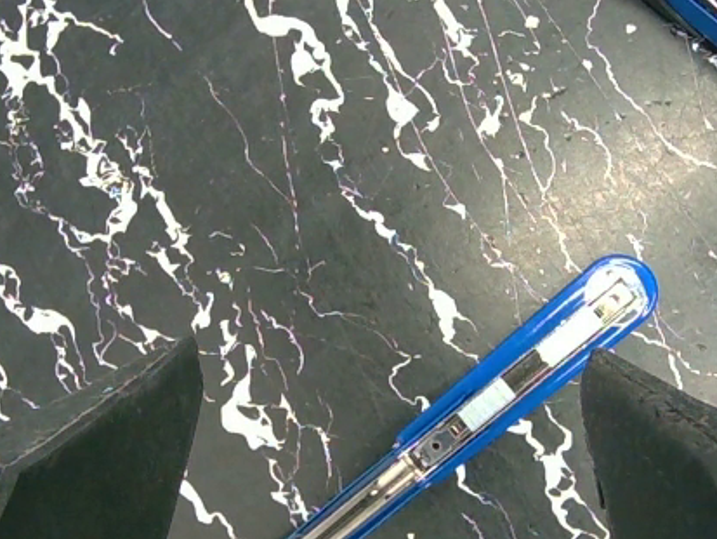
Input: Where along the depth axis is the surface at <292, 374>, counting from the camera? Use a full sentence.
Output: The estimated depth of the surface at <292, 374> from the camera is 37.3 centimetres.
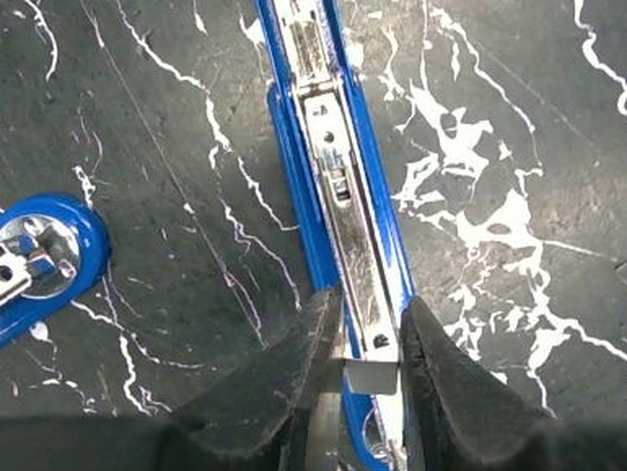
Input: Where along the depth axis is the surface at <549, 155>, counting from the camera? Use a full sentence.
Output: The estimated depth of the surface at <549, 155> from the camera is 22.8 centimetres.
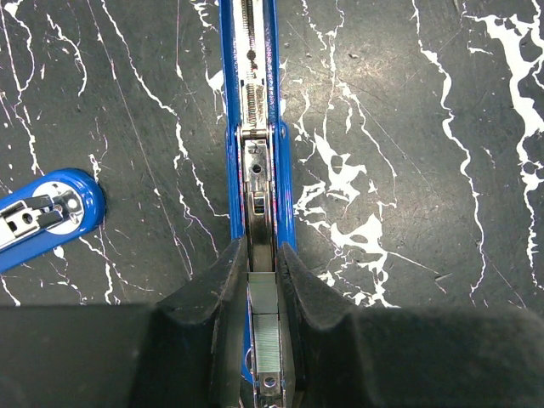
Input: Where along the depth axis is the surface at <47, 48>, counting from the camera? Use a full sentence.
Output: The estimated depth of the surface at <47, 48> from the camera is 16.7 centimetres.
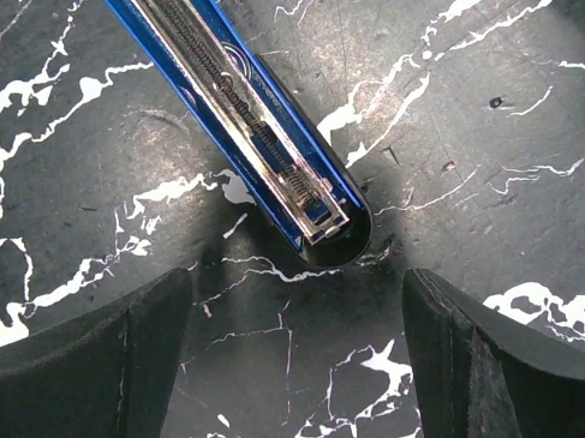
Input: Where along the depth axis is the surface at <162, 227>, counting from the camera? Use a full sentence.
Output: The estimated depth of the surface at <162, 227> from the camera is 16.3 centimetres.
